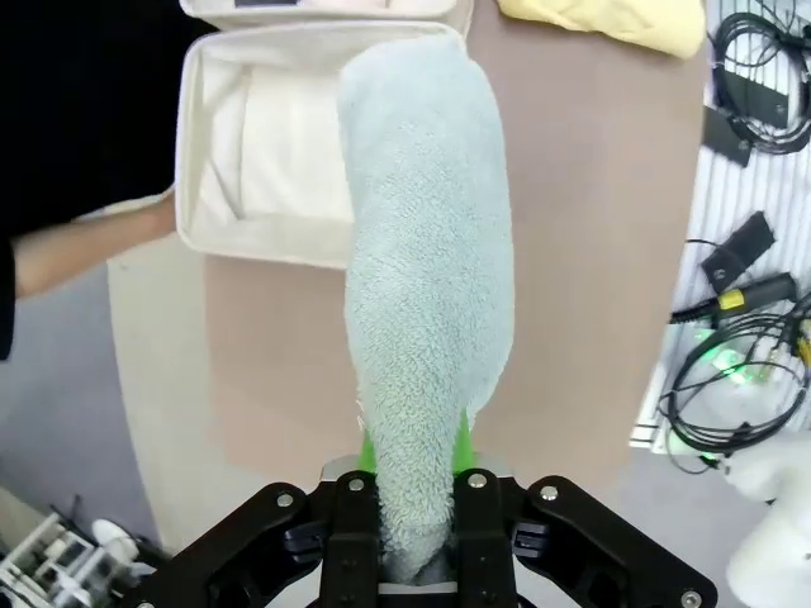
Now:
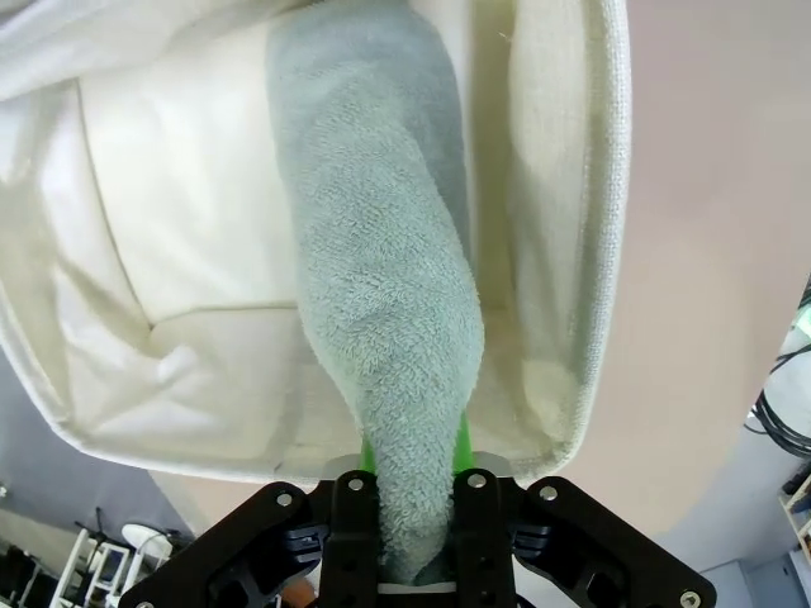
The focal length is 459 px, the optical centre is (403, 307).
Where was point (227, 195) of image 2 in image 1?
[312, 152]
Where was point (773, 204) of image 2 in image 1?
[635, 209]
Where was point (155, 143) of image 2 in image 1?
[282, 118]
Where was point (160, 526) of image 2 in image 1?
[131, 529]
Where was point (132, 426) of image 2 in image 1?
[224, 242]
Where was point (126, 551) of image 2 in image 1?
[89, 546]
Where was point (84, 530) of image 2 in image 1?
[55, 514]
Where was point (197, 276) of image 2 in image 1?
[281, 195]
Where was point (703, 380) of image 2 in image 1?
[594, 342]
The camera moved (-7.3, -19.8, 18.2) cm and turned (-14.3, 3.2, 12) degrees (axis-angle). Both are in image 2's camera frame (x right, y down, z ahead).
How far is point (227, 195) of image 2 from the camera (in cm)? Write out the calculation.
Same point in image 1: (312, 152)
Lens distortion: too large to triangulate
Depth ≈ 25.1 cm
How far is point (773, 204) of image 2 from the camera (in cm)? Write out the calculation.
Same point in image 1: (635, 209)
Lens distortion: too large to triangulate
Depth ≈ 25.0 cm
